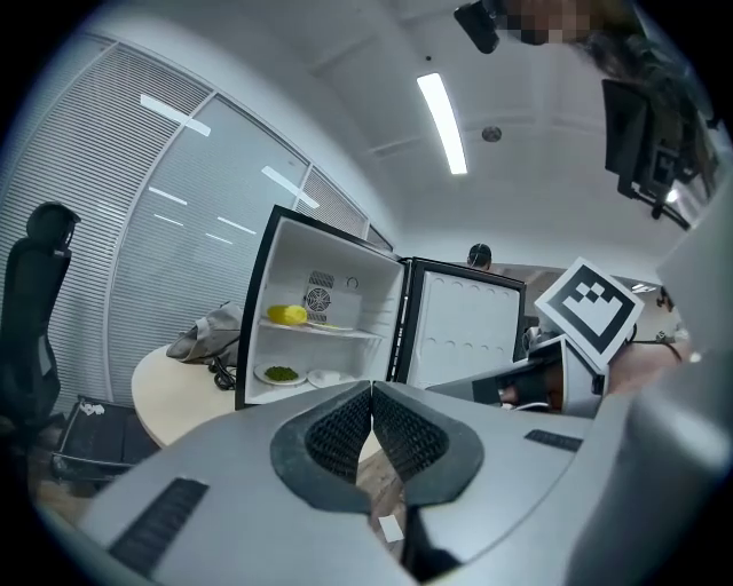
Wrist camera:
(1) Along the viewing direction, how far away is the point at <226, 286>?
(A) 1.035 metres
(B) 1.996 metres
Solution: A
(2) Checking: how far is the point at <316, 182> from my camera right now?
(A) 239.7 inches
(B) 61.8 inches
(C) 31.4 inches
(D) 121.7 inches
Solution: B
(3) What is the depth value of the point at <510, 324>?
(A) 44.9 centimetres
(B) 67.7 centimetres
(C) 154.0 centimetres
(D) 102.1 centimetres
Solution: A
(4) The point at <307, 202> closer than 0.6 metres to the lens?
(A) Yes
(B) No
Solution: B
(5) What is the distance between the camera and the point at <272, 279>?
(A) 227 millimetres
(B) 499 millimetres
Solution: B
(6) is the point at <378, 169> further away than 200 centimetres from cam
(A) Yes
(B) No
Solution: A
